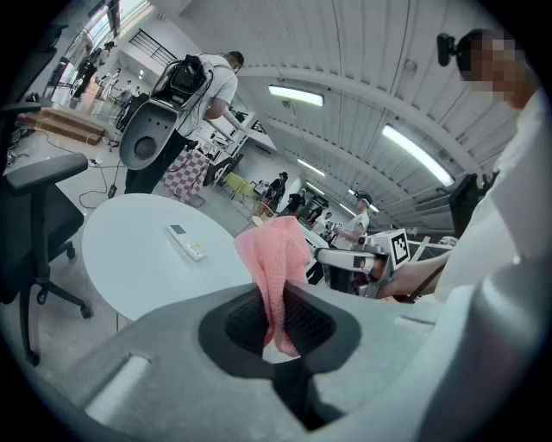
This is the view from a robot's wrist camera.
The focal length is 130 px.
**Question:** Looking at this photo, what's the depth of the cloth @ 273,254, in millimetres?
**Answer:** Close to 95mm.

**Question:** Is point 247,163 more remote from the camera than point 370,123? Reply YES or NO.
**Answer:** YES.

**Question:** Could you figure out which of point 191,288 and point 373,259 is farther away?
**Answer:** It's point 191,288.

